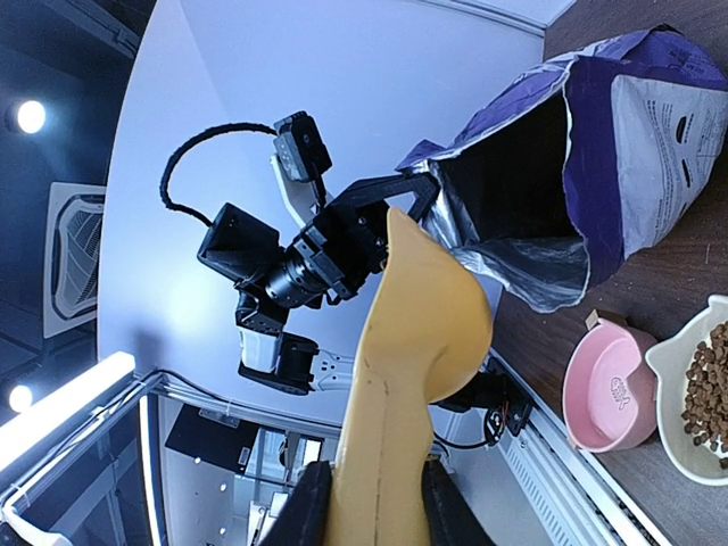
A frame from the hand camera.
[request] Checking: how far is point (462, 63) from my camera right now? Reply in plain English.
[reply] Roughly 74.6 cm from the viewpoint.
[request] Estimate the distance between the camera and point (387, 515). Reply in plain English.
[reply] I'd say 6.8 cm.
[request] Is point (447, 291) in excess of 20 cm from the lens?
[reply] no
[request] Point (172, 531) is how far from the camera? Reply in plain English.
[reply] Point (172, 531) sits about 360.7 cm away.
